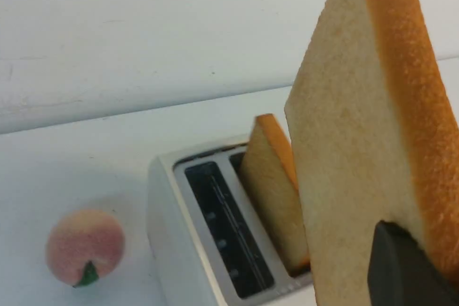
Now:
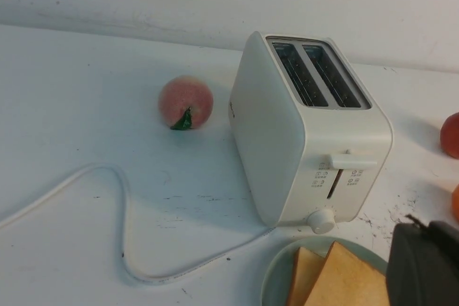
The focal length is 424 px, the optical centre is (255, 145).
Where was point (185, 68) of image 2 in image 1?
[88, 161]
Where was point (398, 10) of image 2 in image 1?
hidden
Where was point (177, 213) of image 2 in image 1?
out of view
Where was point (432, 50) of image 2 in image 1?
hidden
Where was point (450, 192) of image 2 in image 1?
hidden
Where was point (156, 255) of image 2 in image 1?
out of view
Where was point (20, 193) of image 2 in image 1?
out of view
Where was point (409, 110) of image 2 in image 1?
hidden
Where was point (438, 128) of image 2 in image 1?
hidden
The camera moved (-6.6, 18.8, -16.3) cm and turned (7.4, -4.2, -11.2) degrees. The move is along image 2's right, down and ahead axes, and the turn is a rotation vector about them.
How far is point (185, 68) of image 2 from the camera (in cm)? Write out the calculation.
Same point in image 1: (88, 161)
Lens distortion: small
Corrected for the turn = (88, 161) rotated by (-7.4, 4.2, 11.2) degrees = (116, 186)
Disparity in y = 186 − 68 = 118 px
Pixels from centre = 186 − 145 = 41 px
Depth = (focal length × move down − pixels from centre × move ahead) ÷ disparity = (424 × 18.8 − 41 × (-16.3)) ÷ 118 = (7971.2 − (-668.3)) ÷ 118 = 8639.5 ÷ 118 = 73.2 cm
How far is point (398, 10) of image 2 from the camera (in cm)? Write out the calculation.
Same point in image 1: hidden, so can't triangulate
Depth ≈ 84.0 cm
